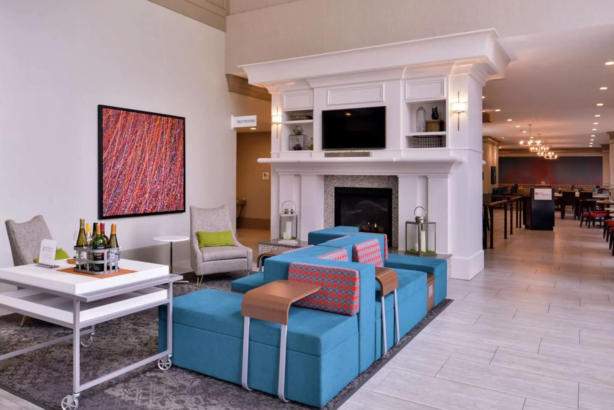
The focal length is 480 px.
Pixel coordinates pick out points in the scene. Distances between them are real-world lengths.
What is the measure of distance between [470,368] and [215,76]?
6.48 metres

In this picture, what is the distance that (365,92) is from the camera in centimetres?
696

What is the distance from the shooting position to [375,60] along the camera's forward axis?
21.7ft

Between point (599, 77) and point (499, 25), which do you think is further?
point (599, 77)

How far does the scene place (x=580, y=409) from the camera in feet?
9.39

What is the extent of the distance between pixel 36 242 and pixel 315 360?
3494mm

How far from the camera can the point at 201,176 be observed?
26.2 feet

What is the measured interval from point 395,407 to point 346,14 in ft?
19.4

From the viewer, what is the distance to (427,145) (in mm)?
6802

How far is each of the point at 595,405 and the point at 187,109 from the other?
6.62 metres

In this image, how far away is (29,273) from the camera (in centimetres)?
310

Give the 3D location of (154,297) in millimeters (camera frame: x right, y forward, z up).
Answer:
(-1044, 3241, -634)

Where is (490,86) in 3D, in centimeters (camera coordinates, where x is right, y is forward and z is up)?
(333, 871, 216)

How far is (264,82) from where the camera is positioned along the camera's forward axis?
25.1 ft

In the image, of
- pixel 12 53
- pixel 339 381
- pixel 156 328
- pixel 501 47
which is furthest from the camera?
pixel 501 47

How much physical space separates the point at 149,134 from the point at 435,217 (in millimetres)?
4289

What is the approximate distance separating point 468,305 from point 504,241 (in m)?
5.85

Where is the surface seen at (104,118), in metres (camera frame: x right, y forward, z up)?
(-2.72, 6.35, 1.16)

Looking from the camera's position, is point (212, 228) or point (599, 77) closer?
point (212, 228)

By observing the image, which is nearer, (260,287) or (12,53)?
(260,287)

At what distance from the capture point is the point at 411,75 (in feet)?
21.7

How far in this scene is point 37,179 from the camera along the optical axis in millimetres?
5610

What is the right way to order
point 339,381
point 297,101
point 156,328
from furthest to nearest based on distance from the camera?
point 297,101 → point 156,328 → point 339,381
